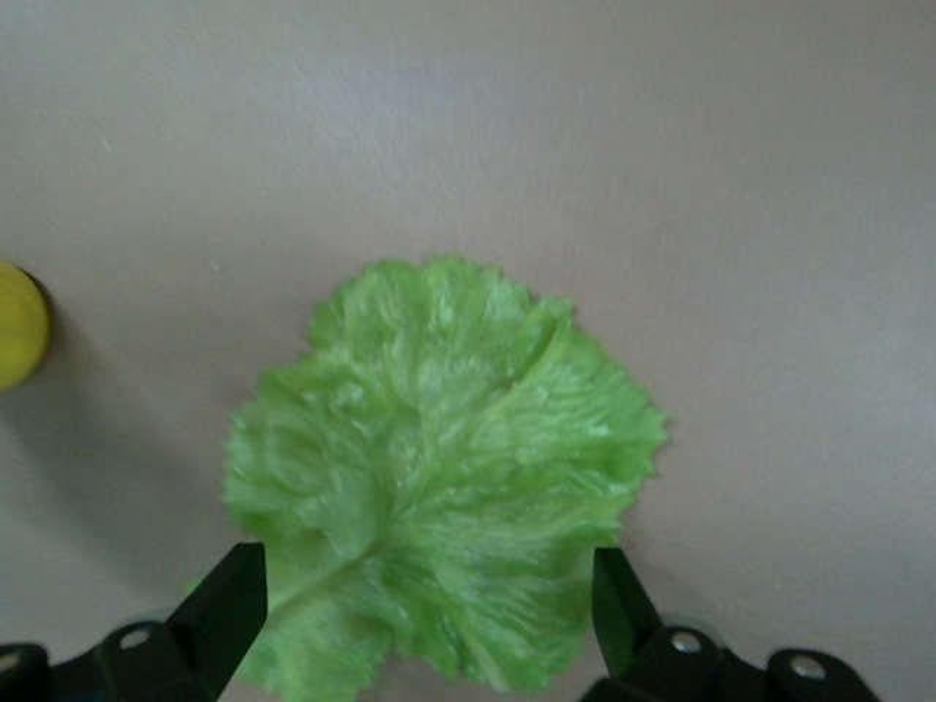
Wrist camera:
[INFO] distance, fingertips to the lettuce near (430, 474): 25 mm
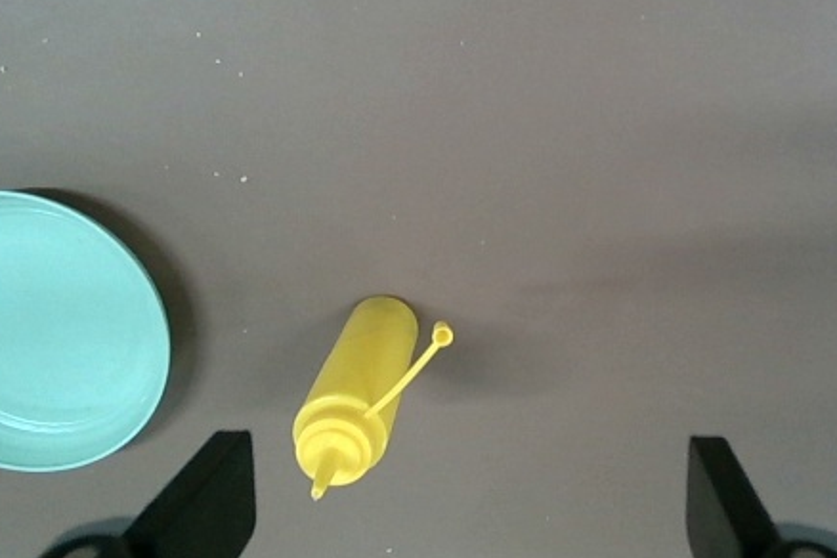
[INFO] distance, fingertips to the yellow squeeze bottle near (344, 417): 224 mm
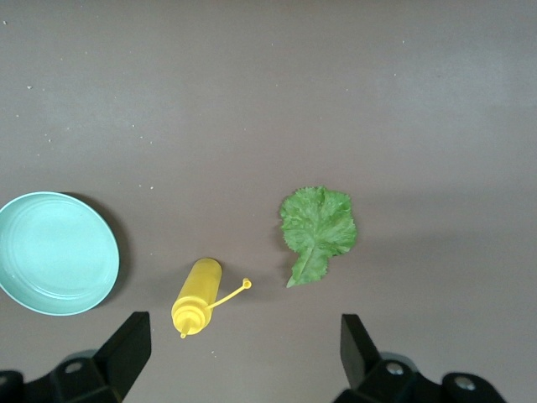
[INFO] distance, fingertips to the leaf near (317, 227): 348 mm
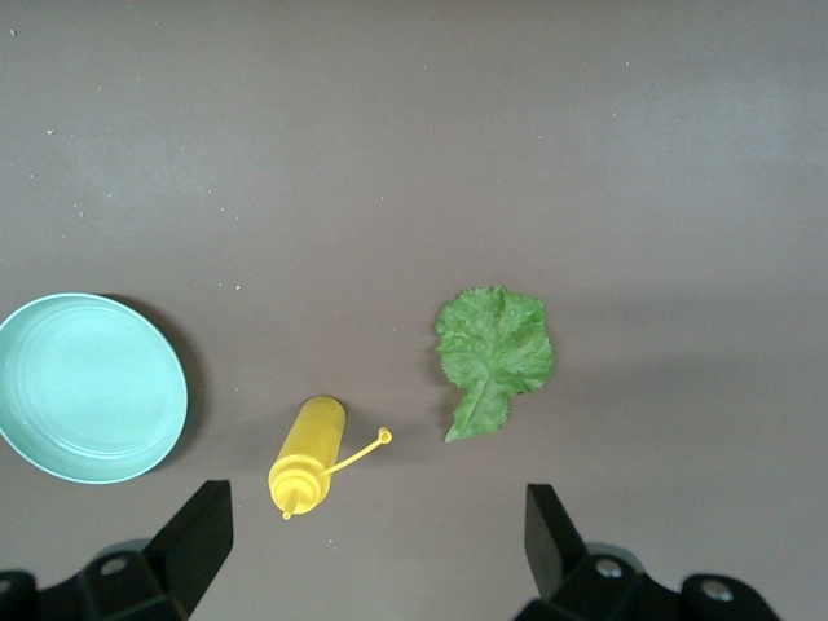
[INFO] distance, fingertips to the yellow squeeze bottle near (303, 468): 237 mm
